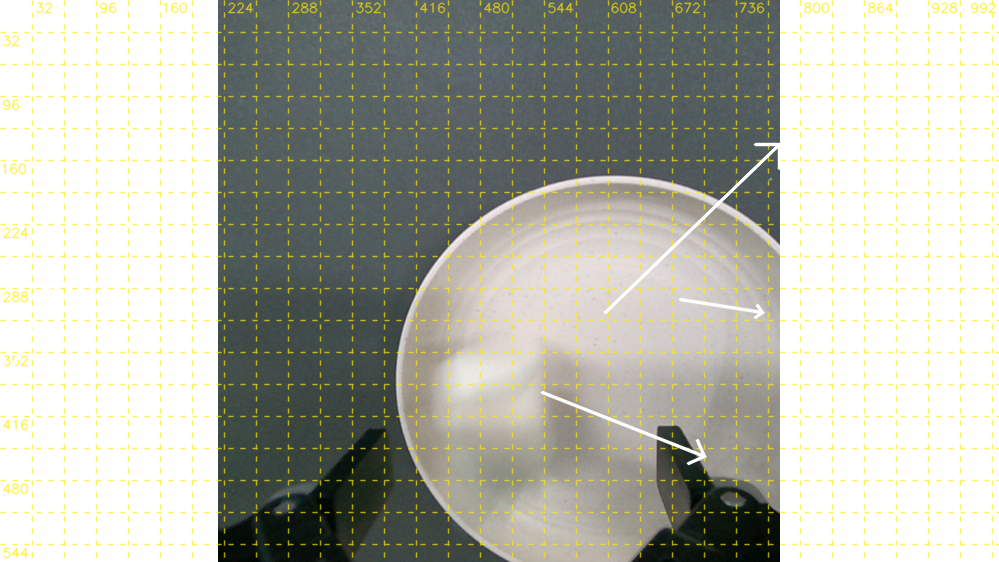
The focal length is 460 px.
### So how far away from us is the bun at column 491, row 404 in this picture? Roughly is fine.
0.23 m

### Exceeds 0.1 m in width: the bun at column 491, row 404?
no

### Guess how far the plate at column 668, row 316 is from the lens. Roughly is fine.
0.22 m

